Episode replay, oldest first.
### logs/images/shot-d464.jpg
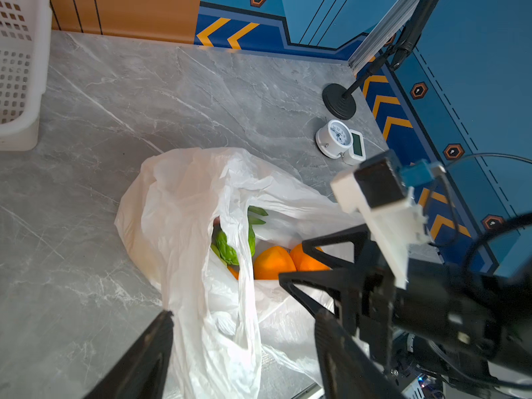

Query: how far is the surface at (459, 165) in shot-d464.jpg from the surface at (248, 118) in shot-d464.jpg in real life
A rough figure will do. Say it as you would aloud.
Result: sixty centimetres
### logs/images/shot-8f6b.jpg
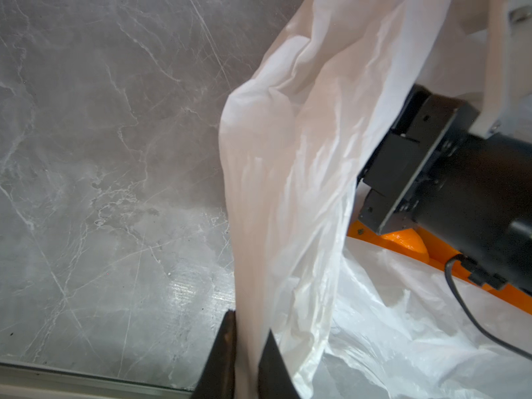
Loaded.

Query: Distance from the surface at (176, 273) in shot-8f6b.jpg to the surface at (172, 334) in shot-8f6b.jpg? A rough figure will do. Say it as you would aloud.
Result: six centimetres
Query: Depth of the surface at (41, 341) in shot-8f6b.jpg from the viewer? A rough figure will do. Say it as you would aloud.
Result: twenty-one centimetres
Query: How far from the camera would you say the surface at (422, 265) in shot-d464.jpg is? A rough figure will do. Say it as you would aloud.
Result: twenty centimetres
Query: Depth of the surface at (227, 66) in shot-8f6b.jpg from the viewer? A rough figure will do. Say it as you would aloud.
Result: twenty-four centimetres
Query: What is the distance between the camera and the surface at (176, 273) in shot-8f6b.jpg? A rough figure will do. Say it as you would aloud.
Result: twenty-three centimetres
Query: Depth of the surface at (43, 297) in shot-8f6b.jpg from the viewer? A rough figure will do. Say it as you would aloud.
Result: twenty-one centimetres
